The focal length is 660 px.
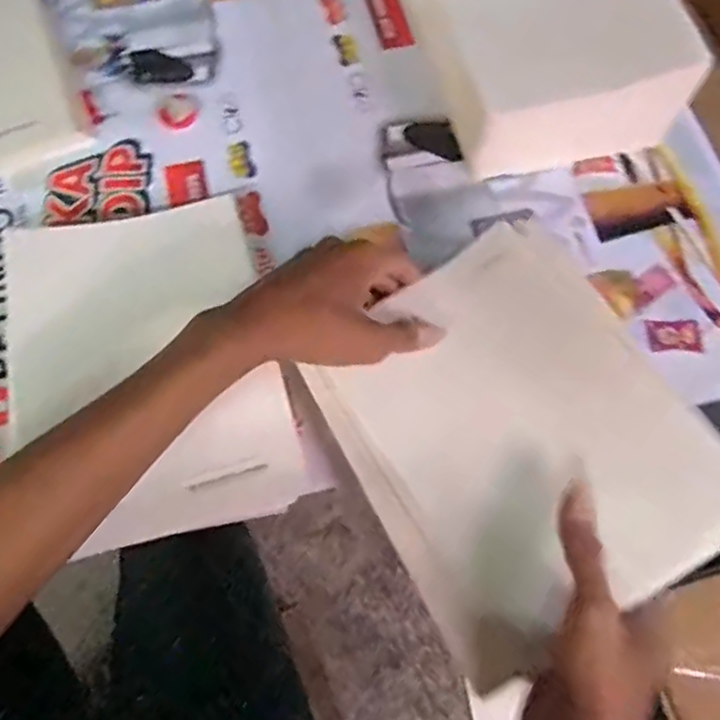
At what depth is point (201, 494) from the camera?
16.13 inches

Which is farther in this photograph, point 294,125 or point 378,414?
point 294,125

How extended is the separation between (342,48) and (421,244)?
0.196m

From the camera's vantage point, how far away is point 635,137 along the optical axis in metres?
0.520

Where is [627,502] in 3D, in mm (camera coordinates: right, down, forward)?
(155, 81, 410)

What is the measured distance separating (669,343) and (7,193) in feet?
1.687

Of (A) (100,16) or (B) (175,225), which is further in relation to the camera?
(A) (100,16)

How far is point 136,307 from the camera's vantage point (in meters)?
0.460

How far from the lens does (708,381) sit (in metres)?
0.477

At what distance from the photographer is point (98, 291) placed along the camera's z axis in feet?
1.489

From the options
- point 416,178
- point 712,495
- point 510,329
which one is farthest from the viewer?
point 416,178

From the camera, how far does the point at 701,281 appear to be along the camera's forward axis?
1.639 feet

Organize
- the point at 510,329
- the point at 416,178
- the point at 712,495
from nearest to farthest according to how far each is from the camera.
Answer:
1. the point at 712,495
2. the point at 510,329
3. the point at 416,178

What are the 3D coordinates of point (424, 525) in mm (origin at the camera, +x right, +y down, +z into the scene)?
(37, 97, 414)

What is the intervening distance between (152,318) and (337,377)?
0.140m

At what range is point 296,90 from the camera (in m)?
0.540

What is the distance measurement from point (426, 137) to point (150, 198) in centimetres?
23.1

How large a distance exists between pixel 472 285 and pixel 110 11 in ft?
1.346

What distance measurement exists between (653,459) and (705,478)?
0.092ft

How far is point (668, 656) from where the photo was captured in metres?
1.034

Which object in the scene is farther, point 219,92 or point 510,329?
point 219,92

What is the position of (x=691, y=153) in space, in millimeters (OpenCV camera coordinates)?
(270, -170, 540)

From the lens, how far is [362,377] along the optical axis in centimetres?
44.3
